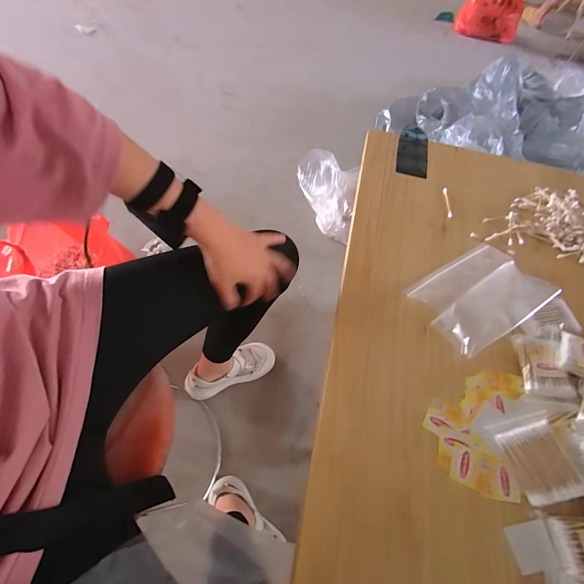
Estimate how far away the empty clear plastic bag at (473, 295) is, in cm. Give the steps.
Edge pixels: (461, 354), (555, 286)
Physical size ≈ 17.2 cm
Size in the image = sqrt((555 - 461)^2 + (354 - 286)^2) = 116 px
Focal length ≈ 310 px
Distance = focal length * physical size / size in the image = 310 * 17.2 / 116 = 46.0 cm
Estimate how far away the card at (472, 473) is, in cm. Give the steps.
Edge pixels: (471, 447), (471, 489)
Physical size ≈ 4.7 cm
Size in the image = 489 - 447 = 42 px
Distance = focal length * physical size / size in the image = 310 * 4.7 / 42 = 34.7 cm
